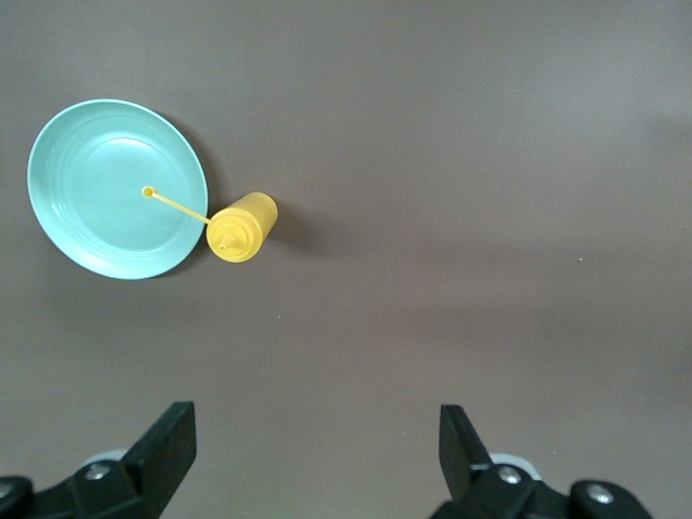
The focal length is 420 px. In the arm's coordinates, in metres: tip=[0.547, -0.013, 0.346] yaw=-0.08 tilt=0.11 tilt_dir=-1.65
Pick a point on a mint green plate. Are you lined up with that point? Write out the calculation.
Mint green plate: at (104, 148)
Where the gripper would land: (336, 246)
Offset right in the picture: about -0.259 m
Offset up in the picture: about 0.118 m
Picture right, in the arm's axes = (cos(yaw), sin(yaw)) = (cos(-0.08), sin(-0.08)) = (0.997, -0.080)
Picture up, in the arm's axes = (-sin(yaw), cos(yaw)) = (0.080, 0.997)
Move = offset right * picture right + offset up * picture up = -0.259 * (0.997, -0.080) + 0.118 * (0.080, 0.997) = (-0.249, 0.138) m
Goal = tip + move = (0.547, -0.013) + (-0.249, 0.138) = (0.298, 0.125) m
Length of the move = sqrt((-0.249)^2 + 0.138^2) = 0.285 m
Lined up (within 0.02 m)? 0.285 >= 0.02, so no
